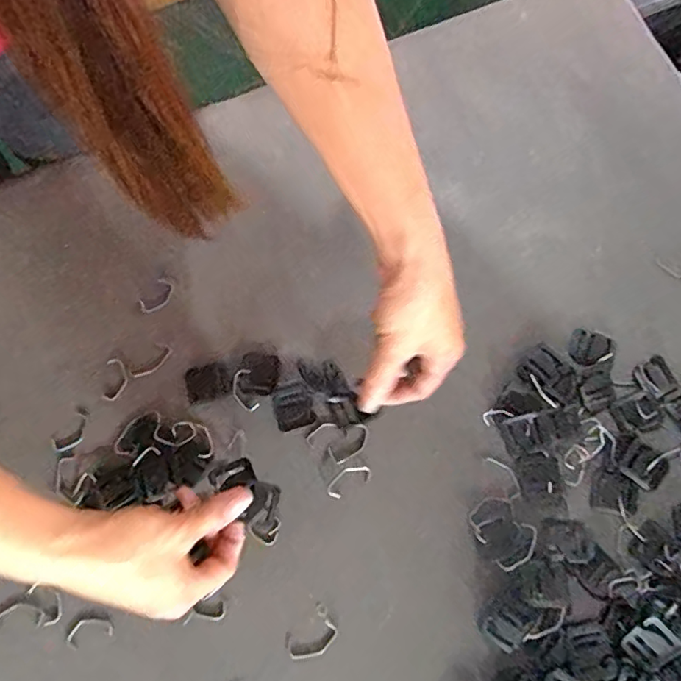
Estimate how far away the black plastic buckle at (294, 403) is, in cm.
43.0
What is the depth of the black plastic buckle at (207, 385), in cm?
43.6
